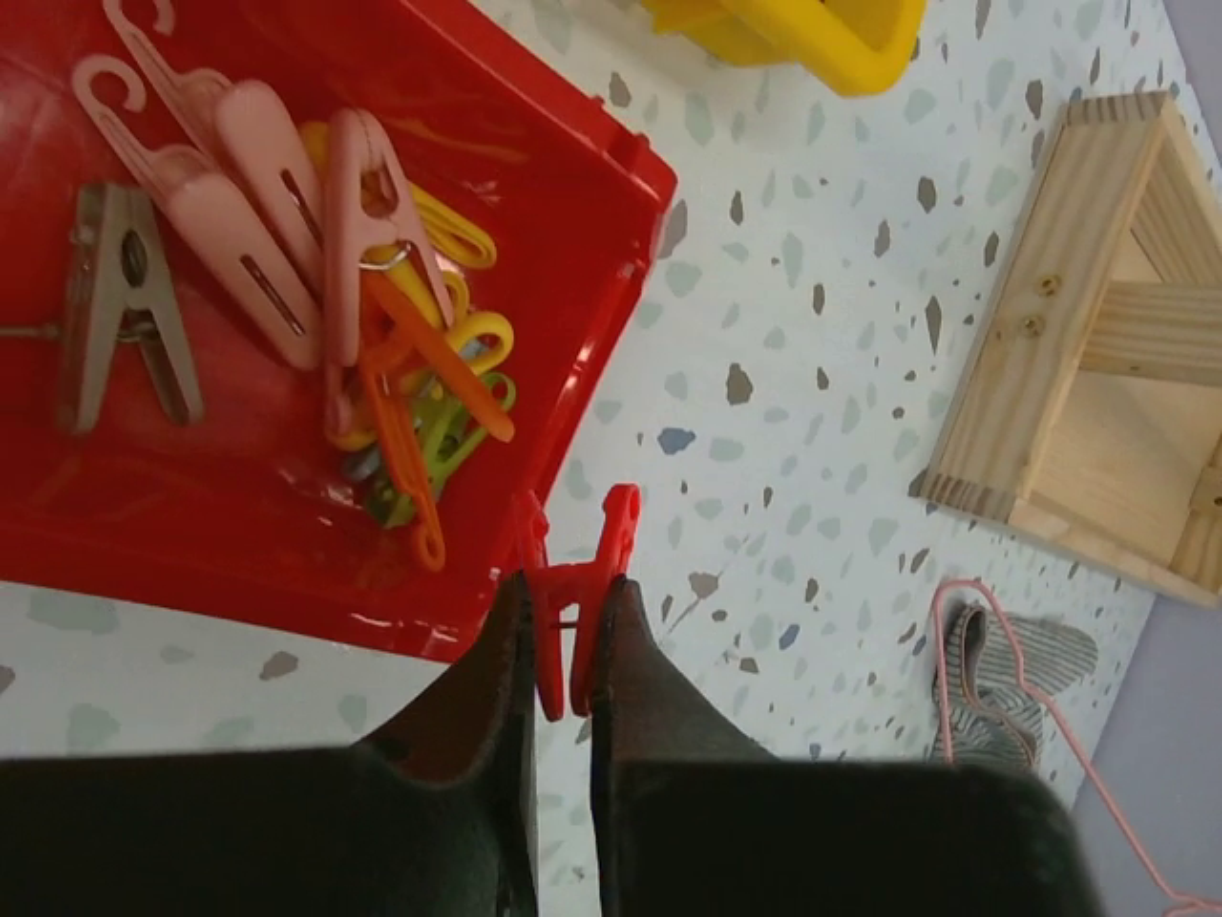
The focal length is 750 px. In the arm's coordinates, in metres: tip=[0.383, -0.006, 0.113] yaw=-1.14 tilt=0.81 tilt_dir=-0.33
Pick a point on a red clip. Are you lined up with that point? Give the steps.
Red clip: pixel (569, 583)
Spot straight below the gripper: (437, 494)
Gap right in the image ≈ -0.010 m (measured in the arm's xy plane; from this camera angle, the point appears right of the landing spot)
Gap up in the image ≈ 0.007 m (measured in the arm's xy plane; from this camera angle, the point appears below the landing spot)
Image right, in the arm's axes = (cos(yaw), sin(yaw)) = (cos(-1.14), sin(-1.14)) = (0.418, -0.909)
Image up, in the arm's axes = (-sin(yaw), cos(yaw)) = (0.909, 0.418)
Move = gap right × image right + gap up × image up = -0.010 × (0.418, -0.909) + 0.007 × (0.909, 0.418) = (0.002, 0.012) m
Goal = tip + move = (0.383, -0.006) + (0.002, 0.012) = (0.385, 0.006) m
Length of the move = √(0.002² + 0.012²) = 0.012 m
Lined up (within 0.02 m)? 0.012 < 0.02, so yes
